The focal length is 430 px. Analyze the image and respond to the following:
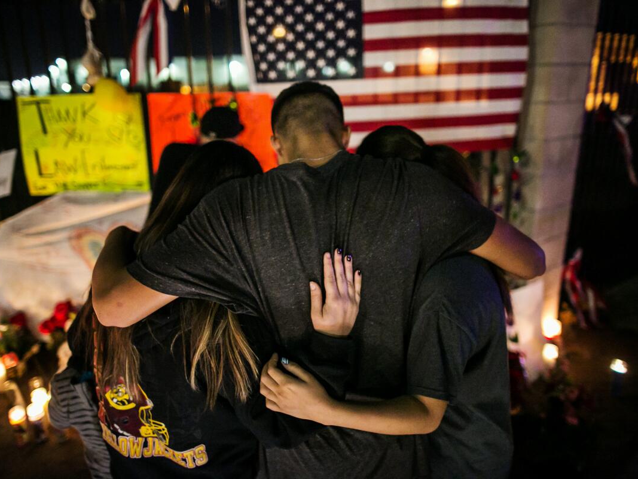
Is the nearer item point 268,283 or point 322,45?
point 268,283

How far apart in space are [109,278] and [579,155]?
14.2 ft

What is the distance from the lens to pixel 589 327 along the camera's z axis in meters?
4.75

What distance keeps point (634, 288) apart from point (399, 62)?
4.75 metres

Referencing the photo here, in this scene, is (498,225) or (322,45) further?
(322,45)

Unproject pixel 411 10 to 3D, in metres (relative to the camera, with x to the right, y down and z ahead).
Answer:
(0.69, -1.70, 3.20)

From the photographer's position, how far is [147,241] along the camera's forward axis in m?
1.56

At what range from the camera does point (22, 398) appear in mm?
3471

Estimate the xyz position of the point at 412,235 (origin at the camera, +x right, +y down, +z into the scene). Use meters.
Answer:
(0.30, -0.01, 1.39)

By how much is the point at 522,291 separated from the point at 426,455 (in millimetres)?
2319

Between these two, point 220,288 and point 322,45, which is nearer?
point 220,288

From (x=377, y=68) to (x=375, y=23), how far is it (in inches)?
12.6

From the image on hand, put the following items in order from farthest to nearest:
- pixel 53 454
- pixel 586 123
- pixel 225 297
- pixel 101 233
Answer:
pixel 586 123
pixel 101 233
pixel 53 454
pixel 225 297

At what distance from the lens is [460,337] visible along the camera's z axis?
4.84 feet

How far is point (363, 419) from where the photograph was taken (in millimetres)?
1408

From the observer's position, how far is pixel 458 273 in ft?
4.96

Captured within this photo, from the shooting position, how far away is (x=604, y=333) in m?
4.68

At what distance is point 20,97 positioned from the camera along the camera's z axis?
12.0 ft

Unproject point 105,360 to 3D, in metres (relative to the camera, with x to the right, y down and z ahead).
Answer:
(-0.79, 0.45, 1.56)

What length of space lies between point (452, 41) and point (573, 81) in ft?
4.02

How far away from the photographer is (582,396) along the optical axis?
3.21 metres

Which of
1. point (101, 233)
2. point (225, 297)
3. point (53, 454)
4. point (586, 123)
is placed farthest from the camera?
point (586, 123)

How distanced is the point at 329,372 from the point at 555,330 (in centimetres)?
331
